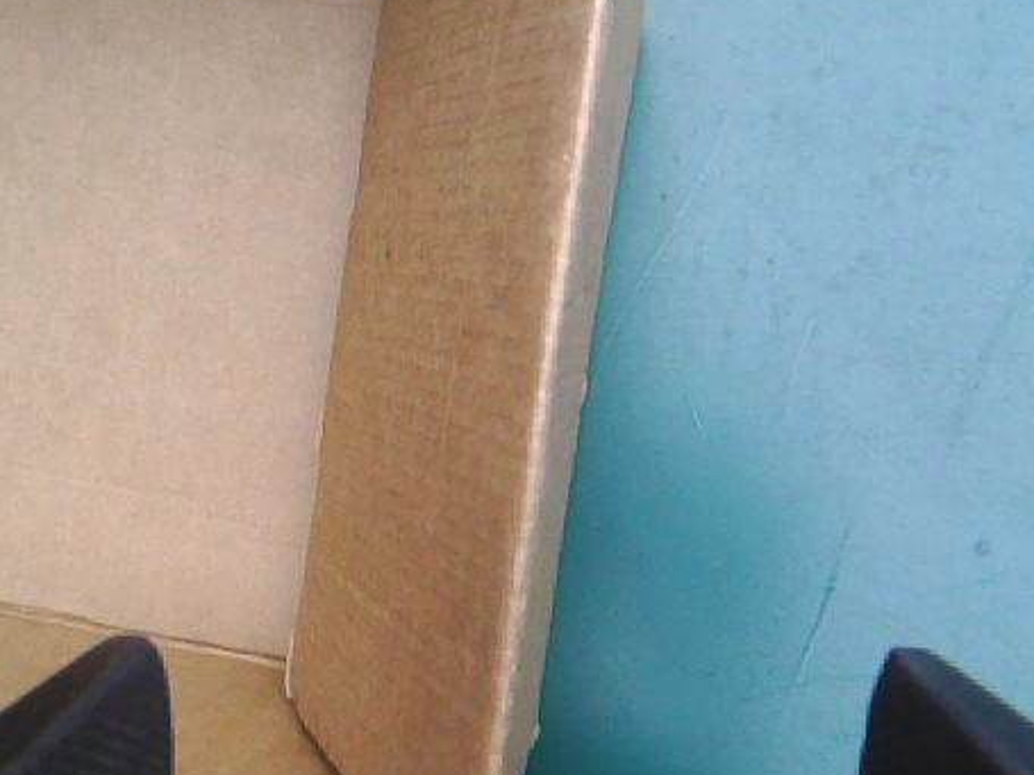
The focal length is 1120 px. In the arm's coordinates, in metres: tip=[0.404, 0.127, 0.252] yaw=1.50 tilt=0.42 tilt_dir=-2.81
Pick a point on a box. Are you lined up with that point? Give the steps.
Box: pixel (194, 242)
Where the gripper would land: (620, 568)
Offset right in the picture ≈ -0.114 m
Offset up in the picture ≈ 0.084 m
Picture right, in the arm's axes = (cos(yaw), sin(yaw)) = (cos(1.50), sin(1.50)) = (0.071, 0.997)
Picture up, in the arm's axes = (-sin(yaw), cos(yaw)) = (-0.997, 0.071)
Move = offset right · picture right + offset up · picture up = -0.114 · (0.071, 0.997) + 0.084 · (-0.997, 0.071) = (-0.092, -0.108) m
Goal = tip + move = (0.404, 0.127) + (-0.092, -0.108) = (0.312, 0.019) m
Length of the move = √((-0.092)² + (-0.108)²) = 0.142 m
Lined up (within 0.02 m)? 0.142 ≥ 0.02, so no
